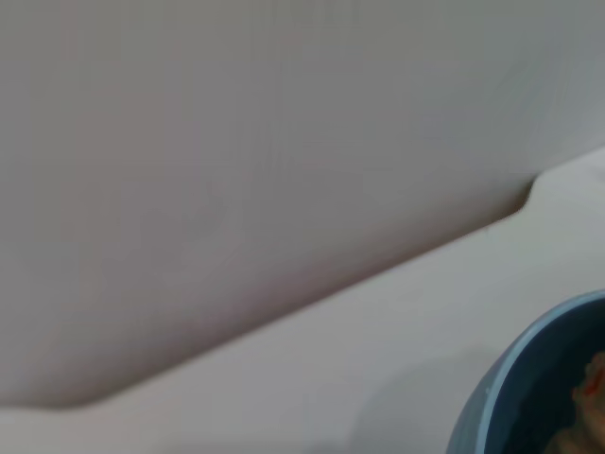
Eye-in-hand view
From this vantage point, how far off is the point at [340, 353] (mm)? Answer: approximately 326 mm
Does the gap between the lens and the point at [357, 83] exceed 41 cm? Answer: nope
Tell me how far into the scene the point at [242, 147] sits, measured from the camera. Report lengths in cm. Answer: approximately 26.0 cm
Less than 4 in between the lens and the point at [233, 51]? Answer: nope
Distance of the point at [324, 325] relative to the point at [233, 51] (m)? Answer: approximately 0.174 m
